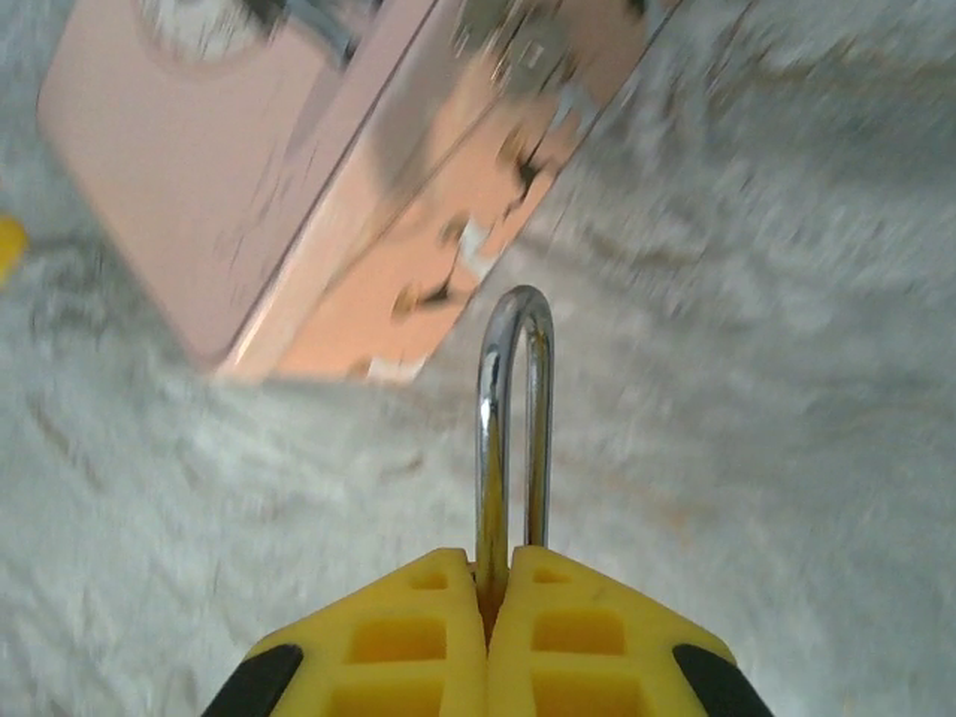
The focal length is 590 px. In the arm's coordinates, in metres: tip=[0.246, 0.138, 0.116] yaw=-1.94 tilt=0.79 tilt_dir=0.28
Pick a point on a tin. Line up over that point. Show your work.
Tin: pixel (226, 179)
Going straight down, the gripper lands at: (658, 517)
Error right in the picture ≈ -0.090 m
Error up in the picture ≈ 0.098 m
Picture right, in the arm's axes = (cos(yaw), sin(yaw)) = (cos(-1.94), sin(-1.94)) = (-0.361, -0.933)
Picture up, in the arm's axes = (-sin(yaw), cos(yaw)) = (0.933, -0.361)
Move = error right · picture right + error up · picture up = -0.090 · (-0.361, -0.933) + 0.098 · (0.933, -0.361) = (0.124, 0.049) m
New position = tip + move = (0.246, 0.138) + (0.124, 0.049) = (0.370, 0.187) m
Distance to move = √(0.124² + 0.049²) = 0.133 m
Already lined up (within 0.02 m)? 0.133 ≥ 0.02, so no
